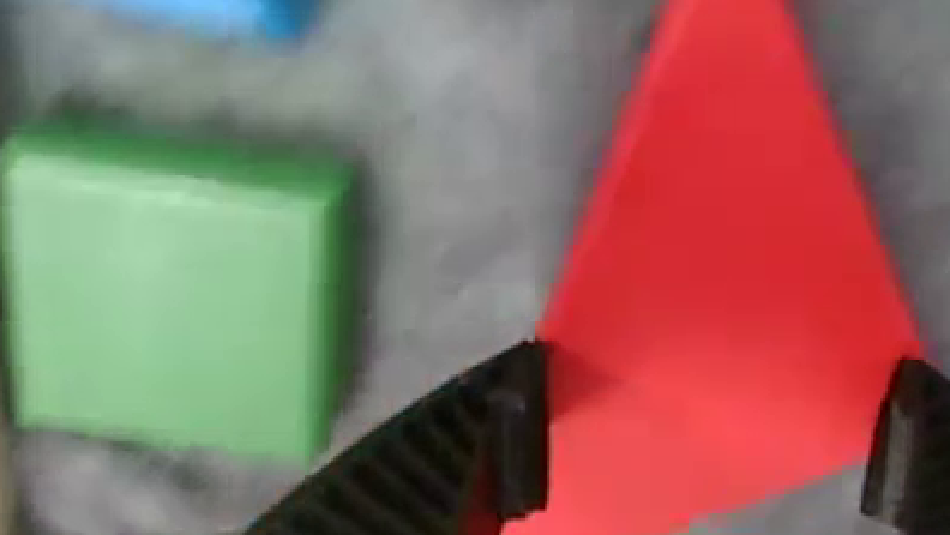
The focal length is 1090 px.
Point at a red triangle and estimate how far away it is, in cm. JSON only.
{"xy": [725, 327], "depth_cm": 11.7}
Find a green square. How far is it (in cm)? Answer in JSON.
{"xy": [176, 272], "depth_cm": 11.4}
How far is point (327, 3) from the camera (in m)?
0.108
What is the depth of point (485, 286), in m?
0.122
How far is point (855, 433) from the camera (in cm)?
12.4
